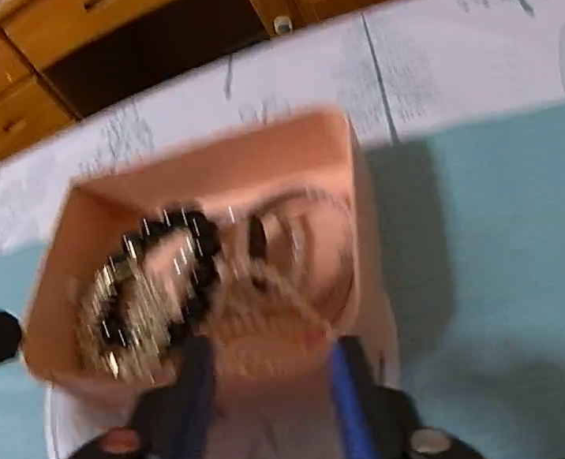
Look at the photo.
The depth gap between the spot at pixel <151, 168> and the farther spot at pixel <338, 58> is 5 cm.
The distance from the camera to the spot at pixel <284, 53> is 35 cm.
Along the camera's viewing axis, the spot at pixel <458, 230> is 21 cm out.
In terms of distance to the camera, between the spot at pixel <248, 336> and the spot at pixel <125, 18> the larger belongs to the spot at pixel <125, 18>.
